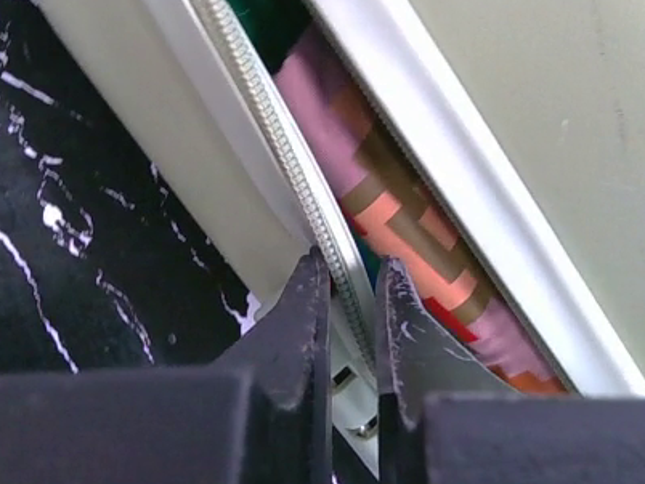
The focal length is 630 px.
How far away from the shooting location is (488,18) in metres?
0.136

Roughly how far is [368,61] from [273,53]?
35 mm

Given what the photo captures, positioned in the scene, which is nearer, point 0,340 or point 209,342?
point 0,340

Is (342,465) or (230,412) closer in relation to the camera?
(230,412)

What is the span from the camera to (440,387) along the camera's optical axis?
0.250ft

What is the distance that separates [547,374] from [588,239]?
4.8cm

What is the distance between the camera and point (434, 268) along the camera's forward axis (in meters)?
0.179

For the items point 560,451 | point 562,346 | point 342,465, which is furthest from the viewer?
point 342,465

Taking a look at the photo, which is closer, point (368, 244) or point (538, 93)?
point (538, 93)

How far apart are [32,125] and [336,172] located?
0.111 meters

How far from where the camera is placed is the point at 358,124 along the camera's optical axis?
0.164m

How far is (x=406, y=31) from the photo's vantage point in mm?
131

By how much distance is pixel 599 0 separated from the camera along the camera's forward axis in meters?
0.132

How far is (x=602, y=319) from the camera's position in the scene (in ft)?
0.526

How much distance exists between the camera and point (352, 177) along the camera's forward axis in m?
0.170

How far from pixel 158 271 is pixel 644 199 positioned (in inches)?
6.37

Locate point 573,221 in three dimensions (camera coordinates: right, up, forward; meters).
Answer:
(0.063, 0.005, 0.153)

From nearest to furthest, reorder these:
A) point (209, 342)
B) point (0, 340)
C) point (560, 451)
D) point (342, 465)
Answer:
point (560, 451)
point (0, 340)
point (209, 342)
point (342, 465)

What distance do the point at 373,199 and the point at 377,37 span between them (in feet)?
0.170

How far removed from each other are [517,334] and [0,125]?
175mm

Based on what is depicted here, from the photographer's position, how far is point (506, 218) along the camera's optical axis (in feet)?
0.484

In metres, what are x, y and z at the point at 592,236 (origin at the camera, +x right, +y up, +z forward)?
(0.068, 0.001, 0.154)

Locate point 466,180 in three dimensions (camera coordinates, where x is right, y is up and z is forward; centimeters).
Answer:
(3.4, 1.5, 14.4)
